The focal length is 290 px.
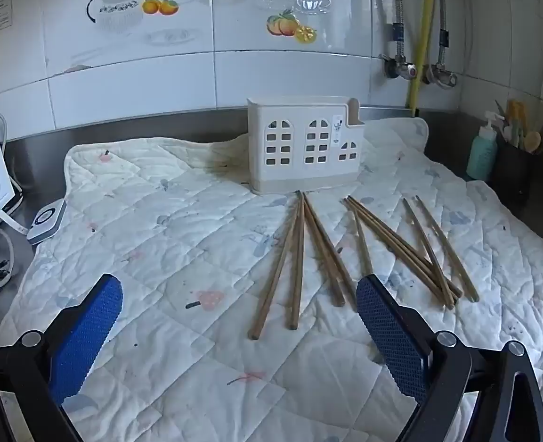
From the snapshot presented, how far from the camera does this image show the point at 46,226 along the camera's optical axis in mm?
329

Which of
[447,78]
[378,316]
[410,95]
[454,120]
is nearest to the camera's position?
[378,316]

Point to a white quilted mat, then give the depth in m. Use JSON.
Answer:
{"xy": [190, 362], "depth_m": 0.211}

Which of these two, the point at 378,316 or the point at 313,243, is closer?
the point at 378,316

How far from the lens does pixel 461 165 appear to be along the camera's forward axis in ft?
2.064

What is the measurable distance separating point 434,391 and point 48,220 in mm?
469

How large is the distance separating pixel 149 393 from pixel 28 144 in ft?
1.767

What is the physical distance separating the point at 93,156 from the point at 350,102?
0.478 m

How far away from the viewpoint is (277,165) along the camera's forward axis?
441mm

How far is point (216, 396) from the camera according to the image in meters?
0.187

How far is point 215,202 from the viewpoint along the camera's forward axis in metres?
0.432

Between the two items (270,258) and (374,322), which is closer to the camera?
(374,322)

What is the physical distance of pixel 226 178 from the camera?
0.503 metres

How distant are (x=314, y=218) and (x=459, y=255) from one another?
0.689ft

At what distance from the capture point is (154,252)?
0.325m

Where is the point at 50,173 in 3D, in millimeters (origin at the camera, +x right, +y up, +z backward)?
(-446, 88, -458)

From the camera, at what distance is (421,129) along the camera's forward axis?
602mm

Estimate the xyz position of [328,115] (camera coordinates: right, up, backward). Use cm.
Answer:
(9.0, 15.7, -41.3)

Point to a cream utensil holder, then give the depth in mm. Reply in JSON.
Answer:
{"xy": [305, 147], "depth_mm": 433}
